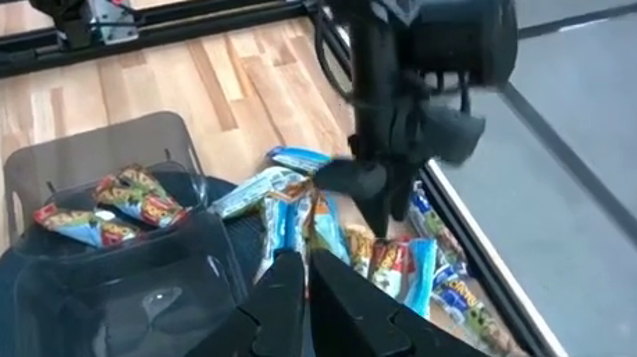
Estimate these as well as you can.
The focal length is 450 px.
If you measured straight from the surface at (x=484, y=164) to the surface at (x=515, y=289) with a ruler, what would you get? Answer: approx. 129.7 cm
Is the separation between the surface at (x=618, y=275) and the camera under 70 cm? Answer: no
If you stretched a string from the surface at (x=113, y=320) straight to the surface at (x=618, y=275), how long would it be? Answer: approx. 159.4 cm
